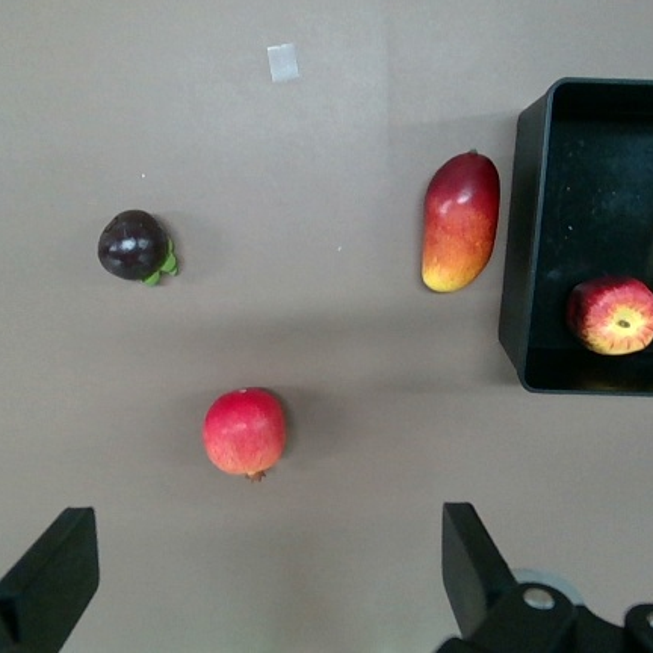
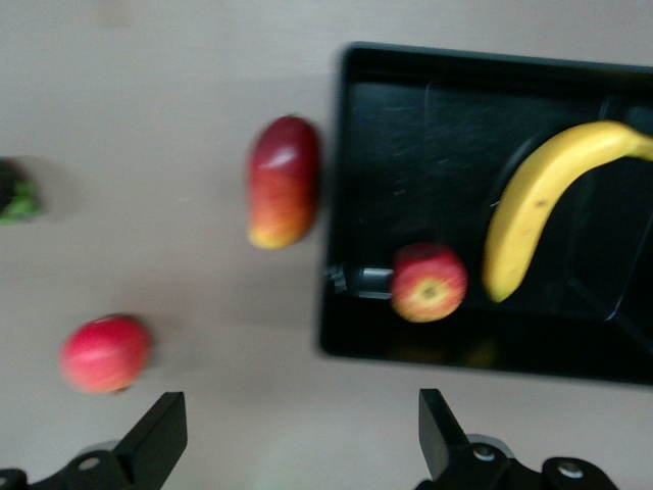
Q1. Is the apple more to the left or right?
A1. right

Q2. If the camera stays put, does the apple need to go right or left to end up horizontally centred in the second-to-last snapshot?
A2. left

